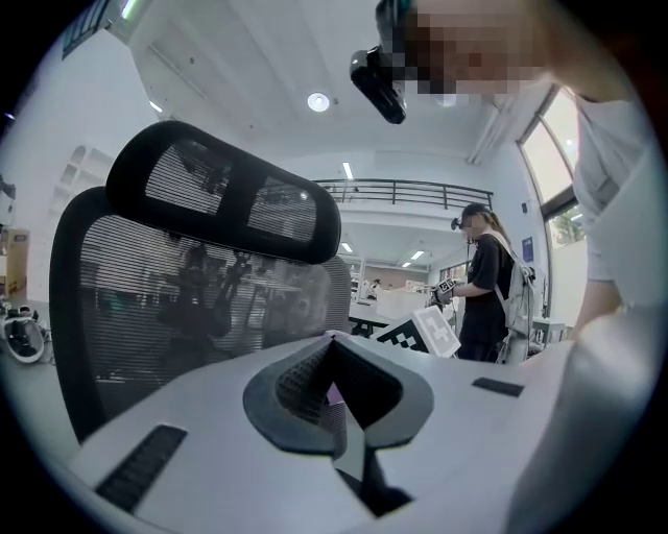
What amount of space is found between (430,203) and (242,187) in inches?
159.65

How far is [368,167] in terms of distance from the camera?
173.30 inches

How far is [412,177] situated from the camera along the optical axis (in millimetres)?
3883

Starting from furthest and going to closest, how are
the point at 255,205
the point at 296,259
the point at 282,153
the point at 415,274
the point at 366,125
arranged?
the point at 415,274
the point at 282,153
the point at 366,125
the point at 296,259
the point at 255,205

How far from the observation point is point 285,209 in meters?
0.240

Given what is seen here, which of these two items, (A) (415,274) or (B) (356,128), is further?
(A) (415,274)

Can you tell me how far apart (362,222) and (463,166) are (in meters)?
3.507

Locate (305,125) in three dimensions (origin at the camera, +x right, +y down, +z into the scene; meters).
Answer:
(-0.906, -4.378, 4.068)

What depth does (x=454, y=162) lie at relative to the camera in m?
3.312

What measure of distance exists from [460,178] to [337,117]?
13.071 ft

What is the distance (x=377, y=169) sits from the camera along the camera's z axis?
4109 millimetres

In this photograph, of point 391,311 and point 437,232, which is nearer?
point 391,311

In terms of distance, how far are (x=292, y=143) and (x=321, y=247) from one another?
19.332 ft

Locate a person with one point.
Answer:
[485,276]

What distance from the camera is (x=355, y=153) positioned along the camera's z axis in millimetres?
4244

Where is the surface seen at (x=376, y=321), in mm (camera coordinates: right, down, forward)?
(264, 371, 921)

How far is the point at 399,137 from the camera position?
349.2cm

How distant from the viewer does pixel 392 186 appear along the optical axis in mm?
3489
